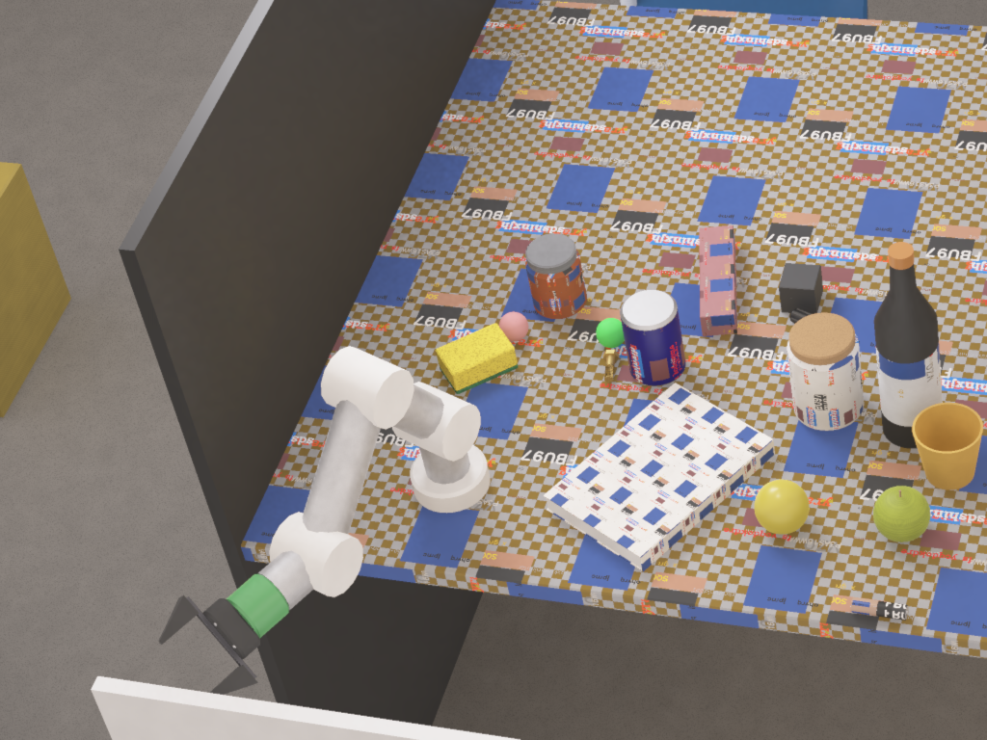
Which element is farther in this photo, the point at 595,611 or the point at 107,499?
the point at 107,499

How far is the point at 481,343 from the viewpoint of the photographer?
3.504m

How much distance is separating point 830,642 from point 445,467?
1053 mm

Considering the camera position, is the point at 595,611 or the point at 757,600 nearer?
the point at 757,600

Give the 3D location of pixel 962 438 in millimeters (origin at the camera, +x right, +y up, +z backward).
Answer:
(575, -85, -3260)

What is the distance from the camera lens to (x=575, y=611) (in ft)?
13.995

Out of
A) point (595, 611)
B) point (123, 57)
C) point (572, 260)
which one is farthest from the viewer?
point (123, 57)

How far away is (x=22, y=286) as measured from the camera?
481.5 centimetres

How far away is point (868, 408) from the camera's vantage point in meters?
3.364

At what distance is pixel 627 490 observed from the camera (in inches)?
129.61

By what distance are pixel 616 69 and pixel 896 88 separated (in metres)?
0.418

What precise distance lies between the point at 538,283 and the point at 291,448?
1.289 ft

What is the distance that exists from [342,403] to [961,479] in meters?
0.759

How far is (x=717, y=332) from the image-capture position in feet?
11.468

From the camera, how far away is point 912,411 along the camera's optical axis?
325.7 centimetres

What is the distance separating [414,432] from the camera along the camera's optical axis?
3239 mm

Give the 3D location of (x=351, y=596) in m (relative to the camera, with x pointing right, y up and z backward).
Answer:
(-0.201, -0.321, -3.758)
